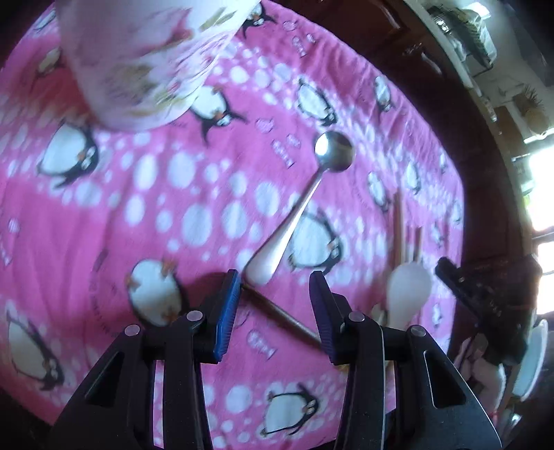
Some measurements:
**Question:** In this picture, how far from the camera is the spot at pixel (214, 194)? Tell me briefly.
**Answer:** The spot at pixel (214, 194) lies at roughly 12.9 cm from the camera.

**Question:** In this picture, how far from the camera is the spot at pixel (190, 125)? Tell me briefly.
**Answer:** The spot at pixel (190, 125) lies at roughly 12.9 cm from the camera.

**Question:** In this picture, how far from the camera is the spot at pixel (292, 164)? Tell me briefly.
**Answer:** The spot at pixel (292, 164) lies at roughly 16.4 cm from the camera.

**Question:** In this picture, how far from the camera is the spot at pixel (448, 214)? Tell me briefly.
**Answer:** The spot at pixel (448, 214) lies at roughly 31.6 cm from the camera.

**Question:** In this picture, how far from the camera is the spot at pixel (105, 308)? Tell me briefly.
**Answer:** The spot at pixel (105, 308) lies at roughly 8.3 cm from the camera.

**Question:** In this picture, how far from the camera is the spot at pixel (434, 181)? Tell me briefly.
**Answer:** The spot at pixel (434, 181) lies at roughly 29.3 cm from the camera.

